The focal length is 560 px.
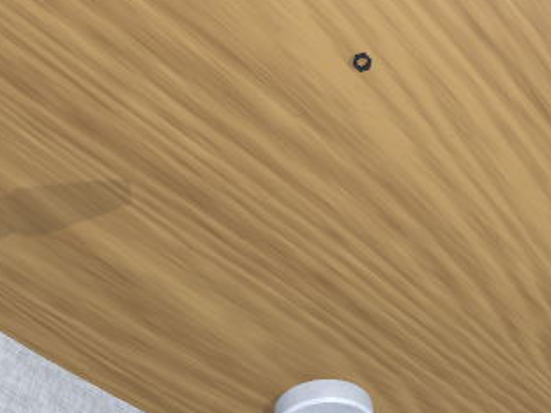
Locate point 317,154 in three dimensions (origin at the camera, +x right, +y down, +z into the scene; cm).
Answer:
(2.5, -3.2, 34.9)

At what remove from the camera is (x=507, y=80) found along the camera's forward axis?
0.320m

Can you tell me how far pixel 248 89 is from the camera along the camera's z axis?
327 mm

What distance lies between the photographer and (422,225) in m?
0.378

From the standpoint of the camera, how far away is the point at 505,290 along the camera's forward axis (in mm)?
410

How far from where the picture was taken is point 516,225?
0.377 metres

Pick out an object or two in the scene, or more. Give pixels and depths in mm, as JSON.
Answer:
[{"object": "nut", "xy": [362, 67], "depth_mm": 315}]

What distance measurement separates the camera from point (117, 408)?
60.7 cm

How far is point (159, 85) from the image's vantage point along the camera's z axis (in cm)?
32.5

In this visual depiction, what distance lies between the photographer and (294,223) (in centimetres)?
37.6
